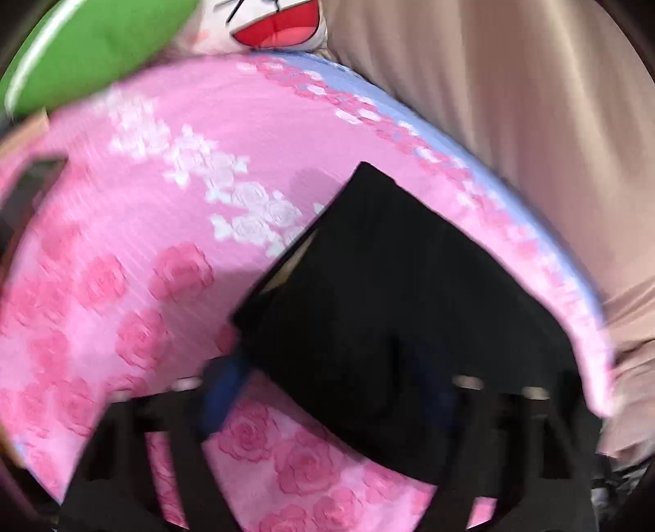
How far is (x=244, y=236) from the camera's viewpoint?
158 millimetres

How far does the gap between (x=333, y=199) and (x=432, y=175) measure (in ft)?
0.598

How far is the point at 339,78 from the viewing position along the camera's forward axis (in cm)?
41.2

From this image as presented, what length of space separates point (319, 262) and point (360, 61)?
50.1cm

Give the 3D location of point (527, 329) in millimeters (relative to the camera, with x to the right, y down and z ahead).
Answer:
(205, 65, 190)

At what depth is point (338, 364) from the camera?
0.418ft

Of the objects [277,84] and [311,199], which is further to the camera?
[277,84]

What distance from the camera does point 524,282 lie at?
262mm

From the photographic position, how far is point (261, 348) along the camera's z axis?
121 millimetres

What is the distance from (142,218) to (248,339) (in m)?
0.112

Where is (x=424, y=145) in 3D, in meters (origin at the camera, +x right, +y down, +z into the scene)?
(0.161, -0.197, 0.356)

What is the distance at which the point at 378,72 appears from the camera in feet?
1.324

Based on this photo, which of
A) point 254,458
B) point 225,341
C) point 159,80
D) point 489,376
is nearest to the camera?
point 254,458

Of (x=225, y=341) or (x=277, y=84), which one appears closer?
(x=225, y=341)

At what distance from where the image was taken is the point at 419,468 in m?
0.095

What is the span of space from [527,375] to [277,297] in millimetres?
229

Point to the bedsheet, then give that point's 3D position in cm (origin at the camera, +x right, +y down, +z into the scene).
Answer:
[164,246], at (-10.1, -1.2, 13.4)

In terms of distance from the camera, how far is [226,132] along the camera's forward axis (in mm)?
211
